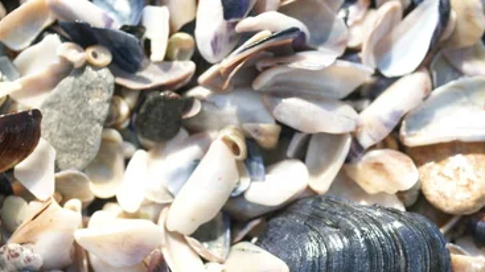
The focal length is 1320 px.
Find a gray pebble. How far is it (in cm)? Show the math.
Location: (77, 116)
Opposite edges: (61, 169), (91, 68)
Apparent span = √((91 - 61)² + (169 - 68)²) = 105 px
Real span ≈ 2.1 cm
Depth = focal length × real span / apparent span = 1320 × 2.1 / 105 = 26.4 cm
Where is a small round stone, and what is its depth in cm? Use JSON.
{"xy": [455, 176], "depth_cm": 27.3}
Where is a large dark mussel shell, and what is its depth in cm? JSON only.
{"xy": [360, 260], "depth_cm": 25.2}
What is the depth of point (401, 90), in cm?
27.4
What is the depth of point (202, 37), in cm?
26.5
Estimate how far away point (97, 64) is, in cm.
26.3
